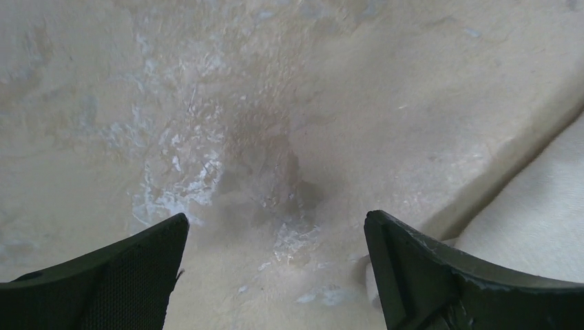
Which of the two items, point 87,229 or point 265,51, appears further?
point 87,229

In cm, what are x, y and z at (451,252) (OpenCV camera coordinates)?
(5.1, 2.8, 9.6)

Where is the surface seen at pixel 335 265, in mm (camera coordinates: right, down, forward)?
(25, 63, 191)

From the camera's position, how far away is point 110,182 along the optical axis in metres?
0.18

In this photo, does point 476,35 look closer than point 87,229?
Yes

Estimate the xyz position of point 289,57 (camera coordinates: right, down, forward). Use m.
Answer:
(-0.004, -0.061, 0.164)

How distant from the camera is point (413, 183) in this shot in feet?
0.59

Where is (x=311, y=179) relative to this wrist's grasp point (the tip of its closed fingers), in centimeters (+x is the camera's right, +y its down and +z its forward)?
(1.7, -1.8, 3.1)

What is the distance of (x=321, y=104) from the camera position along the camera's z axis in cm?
16.9

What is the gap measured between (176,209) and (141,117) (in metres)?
0.06

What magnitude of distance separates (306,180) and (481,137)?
10.6 cm

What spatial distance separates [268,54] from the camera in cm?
16.4

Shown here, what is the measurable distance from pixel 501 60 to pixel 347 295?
16.9 cm

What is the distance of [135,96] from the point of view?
0.17 metres

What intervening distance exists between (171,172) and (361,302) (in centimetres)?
14.9

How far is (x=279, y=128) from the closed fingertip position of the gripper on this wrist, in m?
0.05

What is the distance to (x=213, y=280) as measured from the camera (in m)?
0.20

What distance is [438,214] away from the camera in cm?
18.2

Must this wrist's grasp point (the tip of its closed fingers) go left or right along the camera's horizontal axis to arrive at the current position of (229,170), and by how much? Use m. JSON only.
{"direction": "left", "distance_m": 0.032}

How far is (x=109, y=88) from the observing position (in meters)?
0.17

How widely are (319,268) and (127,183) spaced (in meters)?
0.13

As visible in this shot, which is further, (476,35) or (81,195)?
(81,195)

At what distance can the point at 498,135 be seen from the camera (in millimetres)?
171

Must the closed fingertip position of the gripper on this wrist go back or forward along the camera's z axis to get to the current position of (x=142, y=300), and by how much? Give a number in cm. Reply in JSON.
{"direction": "back", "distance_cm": 4.6}

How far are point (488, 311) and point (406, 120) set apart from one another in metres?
0.12
